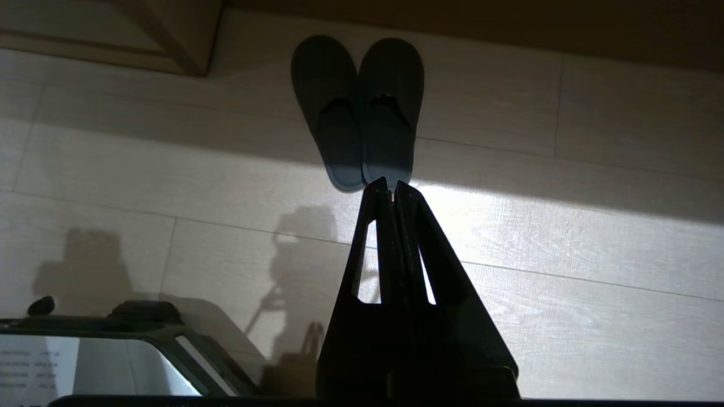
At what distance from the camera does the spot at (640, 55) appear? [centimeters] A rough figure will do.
About 64 centimeters.

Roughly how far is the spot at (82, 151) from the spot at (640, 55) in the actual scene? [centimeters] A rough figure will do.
approx 99 centimeters

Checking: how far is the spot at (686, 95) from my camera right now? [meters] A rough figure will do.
About 0.62 meters.

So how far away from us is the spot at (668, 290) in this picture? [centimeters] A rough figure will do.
Somewhere near 58 centimeters.

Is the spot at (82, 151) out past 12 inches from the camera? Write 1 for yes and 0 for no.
1

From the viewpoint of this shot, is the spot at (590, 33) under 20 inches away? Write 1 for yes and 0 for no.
0

